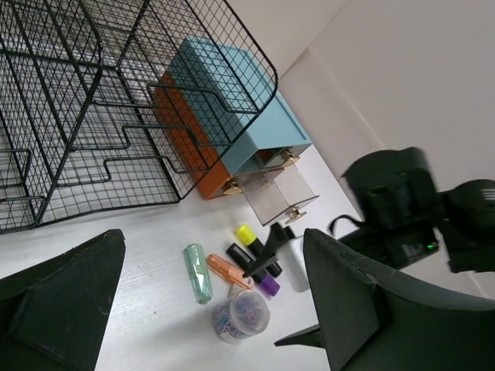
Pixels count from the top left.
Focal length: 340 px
Reading the picture as a north-up map, is the jar at (241,314) further north than the yellow-capped highlighter at (245,235)?
no
Suppose a check flags an error unless the yellow-capped highlighter at (245,235) sits left of the gripper from the camera's view. Would the check pass?
no
